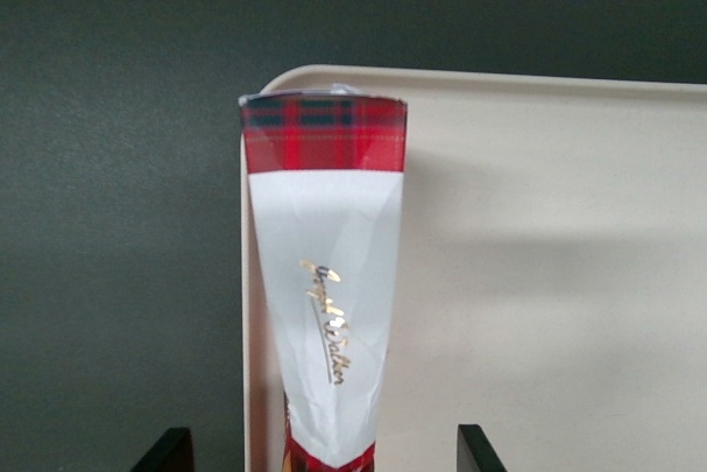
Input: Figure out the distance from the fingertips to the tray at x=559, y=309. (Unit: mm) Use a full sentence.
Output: The Euclidean distance from the gripper fingertips to the tray at x=559, y=309 is 137 millimeters.
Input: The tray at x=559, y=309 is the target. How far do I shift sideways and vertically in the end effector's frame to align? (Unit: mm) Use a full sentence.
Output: To center the tray at x=559, y=309 on the tool axis, the gripper moves 115 millimeters to the right and 30 millimeters up.
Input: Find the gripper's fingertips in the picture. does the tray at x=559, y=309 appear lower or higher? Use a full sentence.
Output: The tray at x=559, y=309 is higher in the picture.
